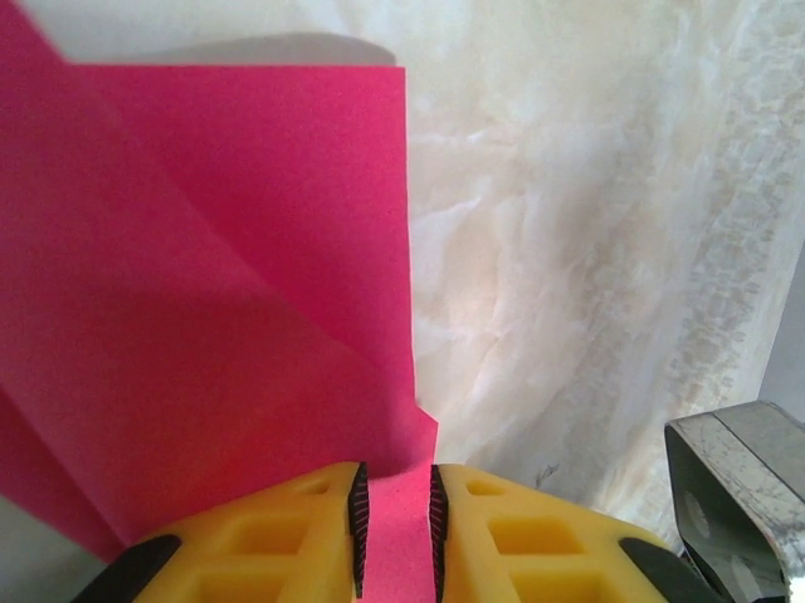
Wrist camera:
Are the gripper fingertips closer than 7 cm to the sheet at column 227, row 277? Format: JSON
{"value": true}
